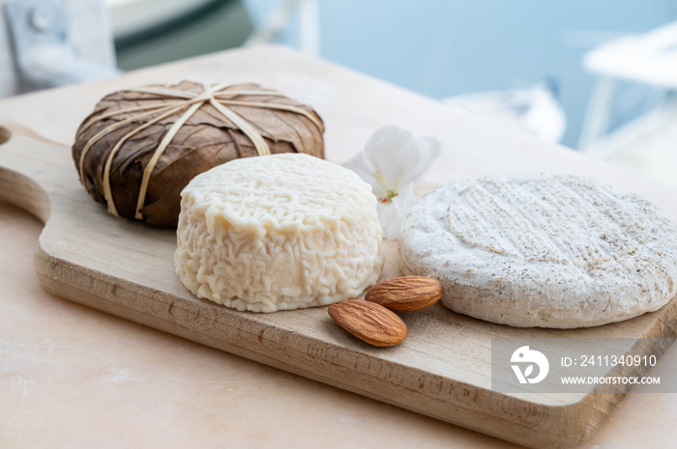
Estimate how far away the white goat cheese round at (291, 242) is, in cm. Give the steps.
Endpoints: (176, 232), (382, 232)
Real size ≈ 6.0 cm
Size in pixels = 382 − 176 = 206 px
Focal length ≈ 1260 px
Depth = focal length × real size ÷ size in pixels = 1260 × 6.0 ÷ 206 = 36.7 cm
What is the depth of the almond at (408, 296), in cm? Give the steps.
Endpoints: (365, 294), (442, 294)
Real size ≈ 2.2 cm
Size in pixels = 442 − 365 = 77 px
Depth = focal length × real size ÷ size in pixels = 1260 × 2.2 ÷ 77 = 36.0 cm
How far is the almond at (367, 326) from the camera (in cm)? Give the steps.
Endpoints: (329, 305), (402, 343)
Real size ≈ 2.3 cm
Size in pixels = √((402 − 329)² + (343 − 305)²) = 82 px
Depth = focal length × real size ÷ size in pixels = 1260 × 2.3 ÷ 82 = 35.3 cm
